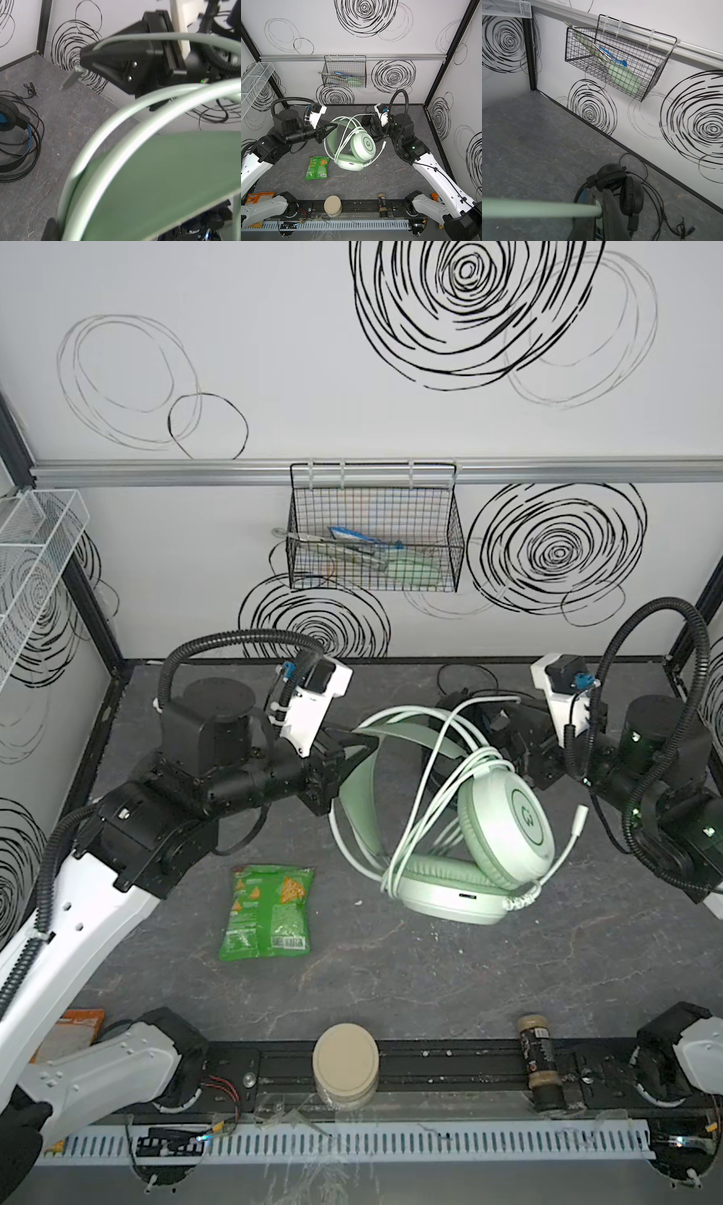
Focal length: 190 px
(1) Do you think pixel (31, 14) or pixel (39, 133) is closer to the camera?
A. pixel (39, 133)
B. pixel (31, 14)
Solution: A
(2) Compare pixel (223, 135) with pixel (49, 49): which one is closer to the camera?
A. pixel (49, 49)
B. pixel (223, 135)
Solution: B
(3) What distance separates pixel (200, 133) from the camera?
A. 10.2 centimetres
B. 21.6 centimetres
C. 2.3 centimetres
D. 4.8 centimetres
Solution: A
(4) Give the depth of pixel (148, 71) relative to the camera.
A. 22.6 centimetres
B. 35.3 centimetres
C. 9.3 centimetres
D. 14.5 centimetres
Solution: A
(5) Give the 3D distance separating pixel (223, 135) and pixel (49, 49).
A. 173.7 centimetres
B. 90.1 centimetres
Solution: B
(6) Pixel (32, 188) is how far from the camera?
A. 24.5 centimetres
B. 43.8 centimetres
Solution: B
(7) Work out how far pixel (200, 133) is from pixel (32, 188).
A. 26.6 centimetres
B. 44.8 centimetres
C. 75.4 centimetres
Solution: B
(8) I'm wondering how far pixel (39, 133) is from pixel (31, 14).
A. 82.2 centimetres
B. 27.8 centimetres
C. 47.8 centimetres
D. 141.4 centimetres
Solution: C
